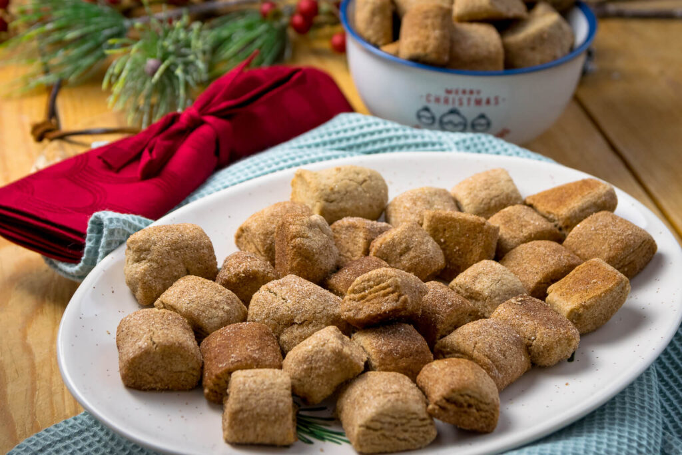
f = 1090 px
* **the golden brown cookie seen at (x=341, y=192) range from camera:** 546mm.
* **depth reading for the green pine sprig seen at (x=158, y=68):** 718mm.
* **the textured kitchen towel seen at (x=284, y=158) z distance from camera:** 615mm.
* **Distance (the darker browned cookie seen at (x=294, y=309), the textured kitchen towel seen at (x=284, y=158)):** 156mm.
